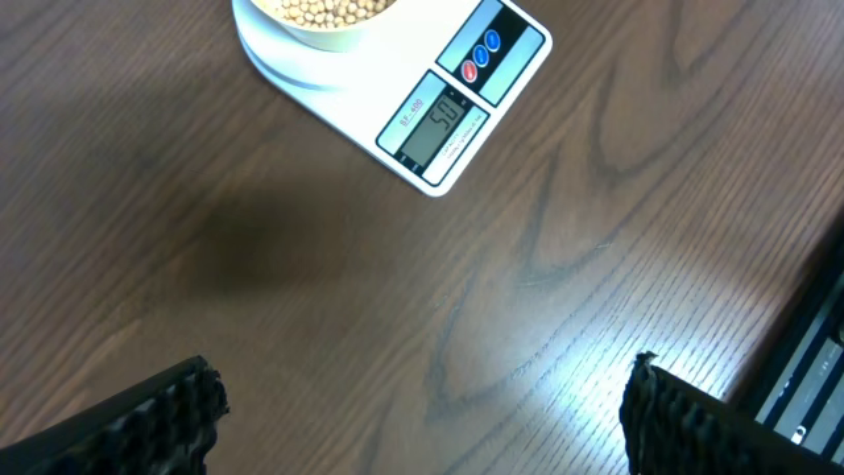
Lining my fingers up with the scale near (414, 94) takes a sideways move of 0.8 cm to the left.
In the pointing direction, the distance still to close between the jaws and the scale is 24.9 cm.
